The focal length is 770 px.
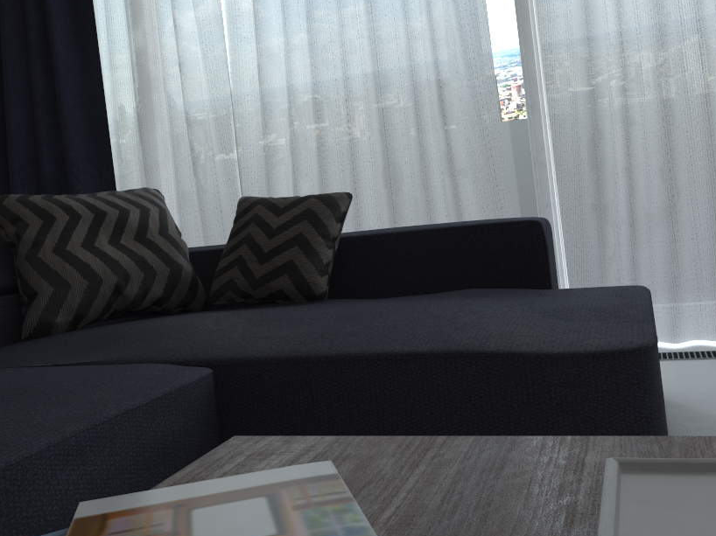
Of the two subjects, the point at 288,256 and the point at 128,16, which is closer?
the point at 288,256

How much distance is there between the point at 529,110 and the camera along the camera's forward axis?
114 inches

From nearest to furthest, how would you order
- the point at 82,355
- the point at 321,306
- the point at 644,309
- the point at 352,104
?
the point at 644,309, the point at 82,355, the point at 321,306, the point at 352,104

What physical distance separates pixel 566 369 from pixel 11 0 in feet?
10.4

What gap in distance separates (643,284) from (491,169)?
2.20ft

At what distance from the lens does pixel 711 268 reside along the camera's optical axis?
2.62 metres

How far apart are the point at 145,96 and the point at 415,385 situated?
232cm

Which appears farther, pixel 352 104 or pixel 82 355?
pixel 352 104

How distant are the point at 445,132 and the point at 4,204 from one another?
1542 mm

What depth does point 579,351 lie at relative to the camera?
1.40 meters

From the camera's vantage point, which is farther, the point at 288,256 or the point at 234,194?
the point at 234,194

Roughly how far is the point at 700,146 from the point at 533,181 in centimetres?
60

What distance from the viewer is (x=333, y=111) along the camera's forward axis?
3.08m

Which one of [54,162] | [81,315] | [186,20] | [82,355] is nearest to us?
[82,355]

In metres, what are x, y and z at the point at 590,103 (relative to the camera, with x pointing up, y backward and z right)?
(0.57, -2.65, 0.81)

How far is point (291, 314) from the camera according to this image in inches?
75.9

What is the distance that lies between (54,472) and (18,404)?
0.73ft

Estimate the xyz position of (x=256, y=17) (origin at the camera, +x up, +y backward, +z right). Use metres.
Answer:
(1.02, -3.07, -0.42)

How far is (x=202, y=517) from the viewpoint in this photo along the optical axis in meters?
0.61

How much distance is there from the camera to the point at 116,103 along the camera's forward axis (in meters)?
3.39

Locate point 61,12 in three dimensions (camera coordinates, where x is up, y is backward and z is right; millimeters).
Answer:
(1151, -3383, -1338)

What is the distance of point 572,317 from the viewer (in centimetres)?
169

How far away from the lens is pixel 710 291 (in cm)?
263
